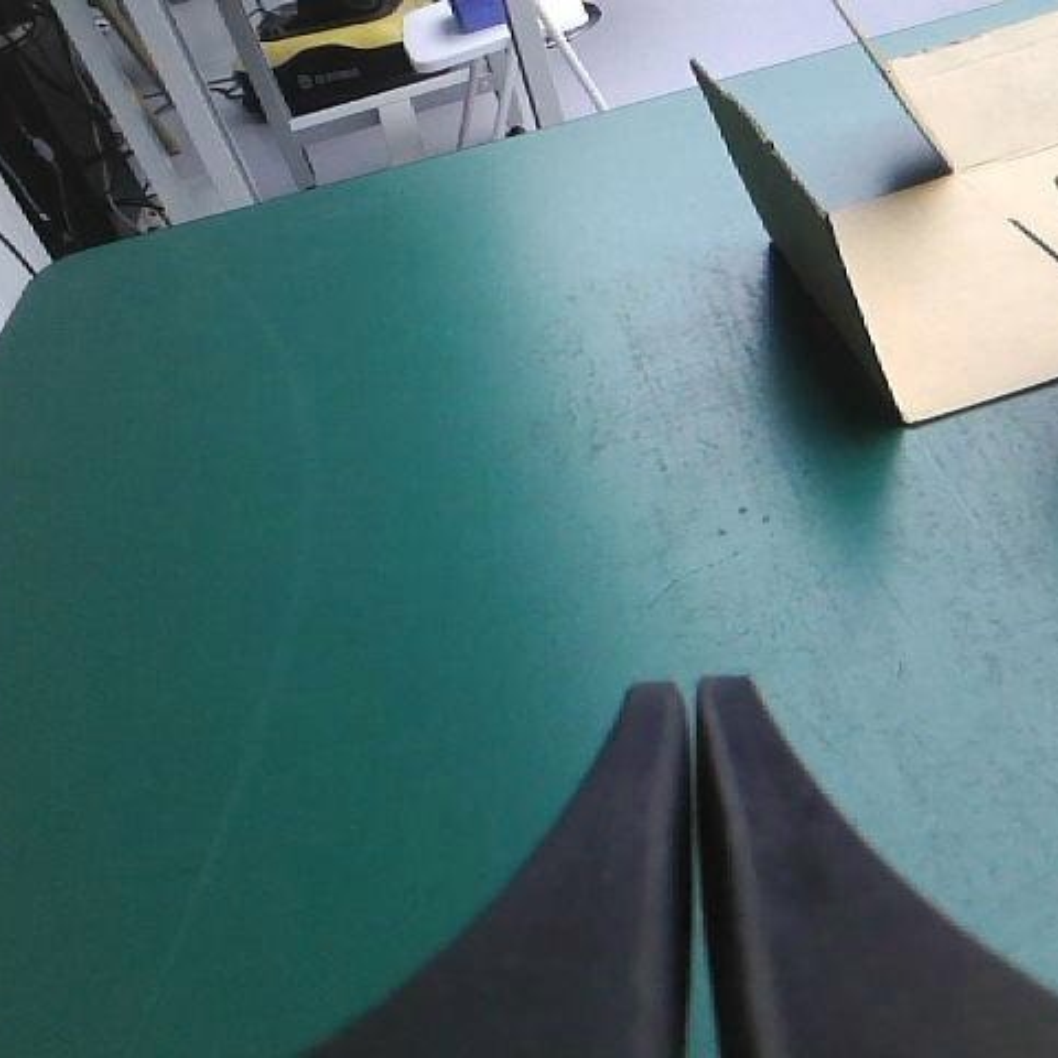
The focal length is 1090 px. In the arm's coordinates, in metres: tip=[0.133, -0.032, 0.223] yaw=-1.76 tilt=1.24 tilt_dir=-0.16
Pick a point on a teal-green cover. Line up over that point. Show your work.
Teal-green cover: pixel (380, 574)
Going straight down, the gripper lands: below the picture
Offset right in the picture ~ -0.131 m
Offset up in the picture ~ 0.225 m
Picture right, in the arm's axes = (cos(yaw), sin(yaw)) = (cos(-1.76), sin(-1.76)) = (-0.188, -0.982)
Picture up, in the arm's axes = (-sin(yaw), cos(yaw)) = (0.982, -0.188)
Move = offset right * picture right + offset up * picture up = -0.131 * (-0.188, -0.982) + 0.225 * (0.982, -0.188) = (0.246, 0.086) m
Target = tip + move = (0.133, -0.032) + (0.246, 0.086) = (0.379, 0.054) m
Length of the move = sqrt(0.246**2 + 0.086**2) = 0.261 m
Lined up already (within 0.02 m)? 0.261 >= 0.02, so no
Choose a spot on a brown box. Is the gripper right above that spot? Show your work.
Brown box: pixel (1017, 309)
Going straight down, the gripper lands: below the picture
Offset right in the picture ~ 0.134 m
Offset up in the picture ~ 0.333 m
Picture right, in the arm's axes = (cos(yaw), sin(yaw)) = (cos(-1.76), sin(-1.76)) = (-0.188, -0.982)
Picture up, in the arm's axes = (-sin(yaw), cos(yaw)) = (0.982, -0.188)
Move = offset right * picture right + offset up * picture up = 0.134 * (-0.188, -0.982) + 0.333 * (0.982, -0.188) = (0.302, -0.194) m
Target = tip + move = (0.133, -0.032) + (0.302, -0.194) = (0.435, -0.226) m
Length of the move = sqrt(0.302**2 + (-0.194)**2) = 0.359 m
Lined up (within 0.02 m)? 0.359 >= 0.02, so no
